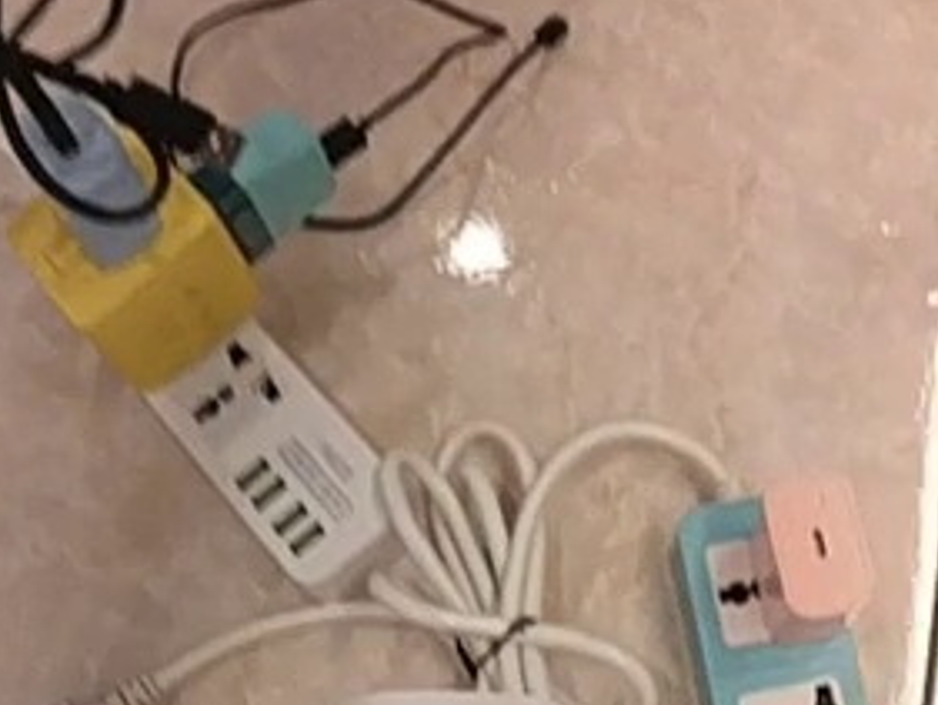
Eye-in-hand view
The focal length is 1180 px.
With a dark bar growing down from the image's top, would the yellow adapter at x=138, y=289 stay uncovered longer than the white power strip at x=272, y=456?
No.

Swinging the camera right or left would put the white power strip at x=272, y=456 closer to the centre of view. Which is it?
Left.

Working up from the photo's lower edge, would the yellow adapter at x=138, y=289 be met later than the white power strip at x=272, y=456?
Yes.

